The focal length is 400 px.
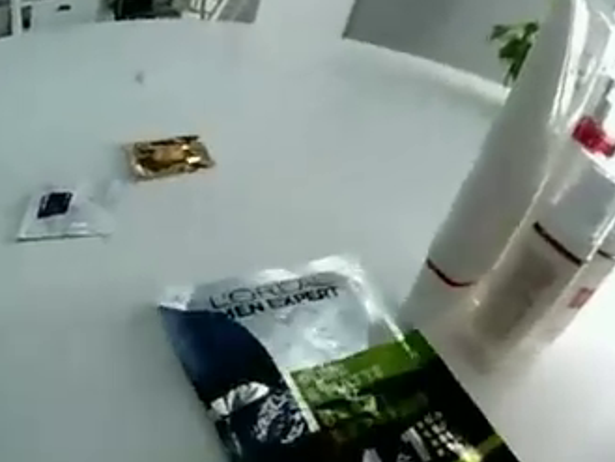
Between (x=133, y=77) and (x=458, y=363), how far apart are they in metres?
0.487

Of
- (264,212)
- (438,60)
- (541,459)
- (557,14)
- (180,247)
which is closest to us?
(557,14)

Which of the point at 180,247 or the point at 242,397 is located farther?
the point at 180,247

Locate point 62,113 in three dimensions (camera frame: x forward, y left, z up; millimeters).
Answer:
(338, 250, 130)

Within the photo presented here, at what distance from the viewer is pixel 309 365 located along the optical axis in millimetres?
163

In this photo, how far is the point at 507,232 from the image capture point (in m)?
0.165

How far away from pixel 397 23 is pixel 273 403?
3470mm

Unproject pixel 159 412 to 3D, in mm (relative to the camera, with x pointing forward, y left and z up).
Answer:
(134, 59, -67)

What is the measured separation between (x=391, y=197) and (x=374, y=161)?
0.064 meters

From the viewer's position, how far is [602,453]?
0.148 metres

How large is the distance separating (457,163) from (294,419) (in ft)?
1.210

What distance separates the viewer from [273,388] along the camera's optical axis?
150 mm

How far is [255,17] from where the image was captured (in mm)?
2522

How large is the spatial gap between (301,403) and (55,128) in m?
0.332

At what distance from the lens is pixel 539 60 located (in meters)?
0.123

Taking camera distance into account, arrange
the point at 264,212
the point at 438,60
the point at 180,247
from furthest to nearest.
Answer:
the point at 438,60 → the point at 264,212 → the point at 180,247

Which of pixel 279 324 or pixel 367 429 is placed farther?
pixel 279 324

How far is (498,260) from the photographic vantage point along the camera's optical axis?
174 millimetres

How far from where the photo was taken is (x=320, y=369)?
162mm

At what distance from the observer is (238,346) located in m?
0.163

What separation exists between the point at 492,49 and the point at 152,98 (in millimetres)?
2743

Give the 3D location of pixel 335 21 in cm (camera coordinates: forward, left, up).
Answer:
(277.0, -17.5, 164.0)

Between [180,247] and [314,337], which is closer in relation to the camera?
[314,337]
